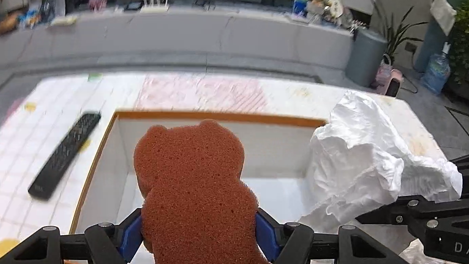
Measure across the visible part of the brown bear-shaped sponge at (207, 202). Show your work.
Physical size ≈ 6.6 cm
Endpoints: (141, 216), (253, 193)
Size in the image = √((253 − 141)² + (216 − 193)²) = 114 px
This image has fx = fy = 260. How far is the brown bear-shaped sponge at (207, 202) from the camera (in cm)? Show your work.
Distance = focal length × physical size / size in the image = 260 × 6.6 / 114 = 15.1 cm
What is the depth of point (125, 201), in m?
0.347
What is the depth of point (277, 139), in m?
0.339
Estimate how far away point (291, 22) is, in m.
1.476
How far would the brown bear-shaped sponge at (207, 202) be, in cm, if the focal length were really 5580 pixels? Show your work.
Distance = focal length × physical size / size in the image = 5580 × 6.6 / 114 = 323.1 cm
